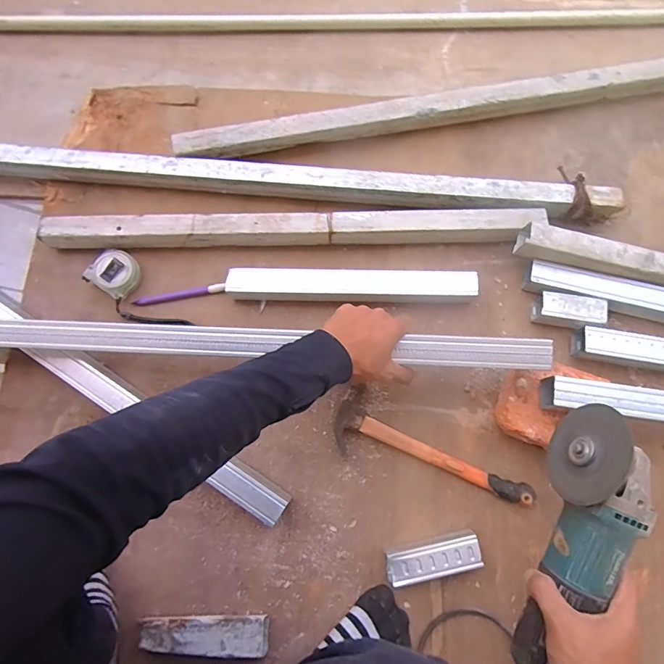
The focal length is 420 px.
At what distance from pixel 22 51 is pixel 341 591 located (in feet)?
3.229

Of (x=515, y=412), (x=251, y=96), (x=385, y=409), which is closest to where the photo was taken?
(x=515, y=412)

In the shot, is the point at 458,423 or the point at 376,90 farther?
the point at 376,90

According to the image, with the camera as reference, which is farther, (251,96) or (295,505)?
(251,96)

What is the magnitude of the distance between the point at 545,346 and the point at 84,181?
2.274ft

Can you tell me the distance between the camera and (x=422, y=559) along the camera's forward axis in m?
0.484

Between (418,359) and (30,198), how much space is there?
0.662m

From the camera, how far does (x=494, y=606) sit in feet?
1.648

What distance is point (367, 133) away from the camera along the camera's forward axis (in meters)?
0.647

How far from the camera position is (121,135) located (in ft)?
2.204

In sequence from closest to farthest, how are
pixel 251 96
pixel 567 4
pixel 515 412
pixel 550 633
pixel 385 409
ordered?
1. pixel 550 633
2. pixel 515 412
3. pixel 385 409
4. pixel 251 96
5. pixel 567 4

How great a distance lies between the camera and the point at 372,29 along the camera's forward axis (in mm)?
739

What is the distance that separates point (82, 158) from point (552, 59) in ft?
2.545

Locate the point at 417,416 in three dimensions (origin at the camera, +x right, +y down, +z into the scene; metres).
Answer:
(0.116, 0.115, 0.566)

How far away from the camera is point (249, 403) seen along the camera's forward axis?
13.28 inches

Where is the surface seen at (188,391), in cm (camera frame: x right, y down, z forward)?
(-11.0, 4.6, 31.8)

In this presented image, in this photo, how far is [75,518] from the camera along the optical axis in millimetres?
221

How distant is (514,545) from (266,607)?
316 millimetres

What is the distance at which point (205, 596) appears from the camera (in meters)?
0.515

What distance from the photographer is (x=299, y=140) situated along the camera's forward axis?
2.075 ft

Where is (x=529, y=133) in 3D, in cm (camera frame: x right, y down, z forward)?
(31.7, -32.0, 66.7)

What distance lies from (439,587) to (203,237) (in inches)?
21.87

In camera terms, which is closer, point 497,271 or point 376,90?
point 497,271
